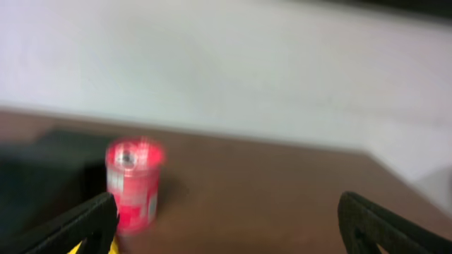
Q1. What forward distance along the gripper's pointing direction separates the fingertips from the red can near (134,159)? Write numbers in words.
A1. One hundred eighty-two millimetres

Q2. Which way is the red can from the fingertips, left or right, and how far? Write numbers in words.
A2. One hundred eighteen millimetres left

